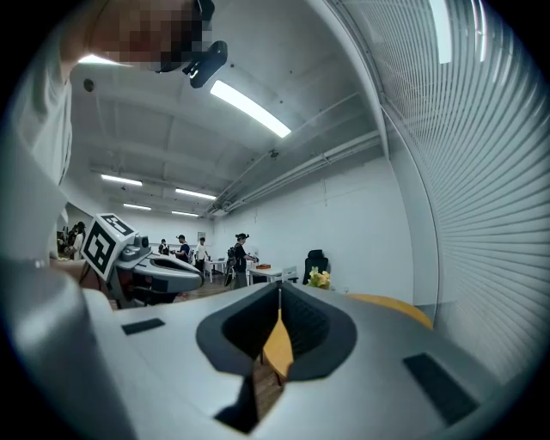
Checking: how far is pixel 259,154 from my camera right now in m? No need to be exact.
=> Approx. 3.3 m.
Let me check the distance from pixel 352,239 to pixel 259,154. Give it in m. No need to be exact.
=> Approx. 3.0 m.
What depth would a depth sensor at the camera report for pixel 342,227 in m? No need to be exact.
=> Approx. 2.3 m.
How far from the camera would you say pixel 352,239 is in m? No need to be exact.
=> Approx. 2.1 m.
